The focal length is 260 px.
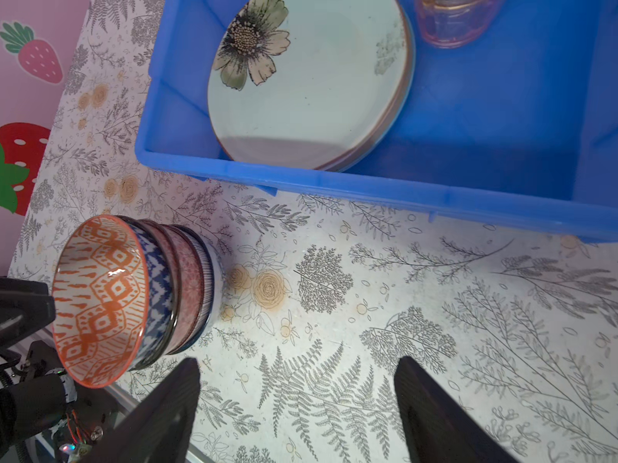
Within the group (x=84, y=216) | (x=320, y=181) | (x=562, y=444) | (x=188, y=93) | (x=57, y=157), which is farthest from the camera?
(x=57, y=157)

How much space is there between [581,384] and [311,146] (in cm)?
26.1

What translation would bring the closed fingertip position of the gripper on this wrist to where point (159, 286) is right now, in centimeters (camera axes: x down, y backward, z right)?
(-1.2, -8.6, -10.1)

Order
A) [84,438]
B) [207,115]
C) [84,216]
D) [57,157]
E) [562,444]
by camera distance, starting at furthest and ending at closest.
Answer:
[57,157] → [84,216] → [84,438] → [207,115] → [562,444]

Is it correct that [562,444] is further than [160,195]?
No

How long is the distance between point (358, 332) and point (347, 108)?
191 millimetres

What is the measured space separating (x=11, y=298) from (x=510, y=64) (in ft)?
1.26

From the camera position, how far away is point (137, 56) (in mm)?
392

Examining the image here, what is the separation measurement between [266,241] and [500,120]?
23.5 cm

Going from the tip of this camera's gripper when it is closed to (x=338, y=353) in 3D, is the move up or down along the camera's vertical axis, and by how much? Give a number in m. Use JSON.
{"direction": "down", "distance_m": 0.059}

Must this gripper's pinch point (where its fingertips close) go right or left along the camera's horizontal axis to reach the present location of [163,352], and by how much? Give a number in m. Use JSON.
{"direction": "left", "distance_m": 0.107}

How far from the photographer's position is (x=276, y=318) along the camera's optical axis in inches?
10.72

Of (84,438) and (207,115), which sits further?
(84,438)

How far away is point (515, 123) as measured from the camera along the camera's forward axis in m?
0.22

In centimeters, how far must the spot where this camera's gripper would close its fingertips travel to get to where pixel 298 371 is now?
18.3

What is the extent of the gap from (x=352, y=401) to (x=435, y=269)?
13.3cm

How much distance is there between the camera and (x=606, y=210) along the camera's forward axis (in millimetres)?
122

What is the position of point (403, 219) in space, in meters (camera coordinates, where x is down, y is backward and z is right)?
(-0.011, -0.242, 0.085)

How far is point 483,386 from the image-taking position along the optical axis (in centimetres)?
21.2

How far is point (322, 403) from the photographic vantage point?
24.9 cm

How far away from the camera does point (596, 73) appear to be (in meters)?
0.20

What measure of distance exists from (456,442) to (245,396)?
0.857 ft

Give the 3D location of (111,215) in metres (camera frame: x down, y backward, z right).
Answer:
(-0.011, -0.191, -0.151)

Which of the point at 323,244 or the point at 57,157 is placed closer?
the point at 323,244

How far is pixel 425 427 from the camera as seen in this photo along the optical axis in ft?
0.26

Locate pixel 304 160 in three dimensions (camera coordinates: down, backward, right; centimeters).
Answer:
(-6.0, -23.3, -0.5)

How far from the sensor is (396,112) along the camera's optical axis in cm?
22.0
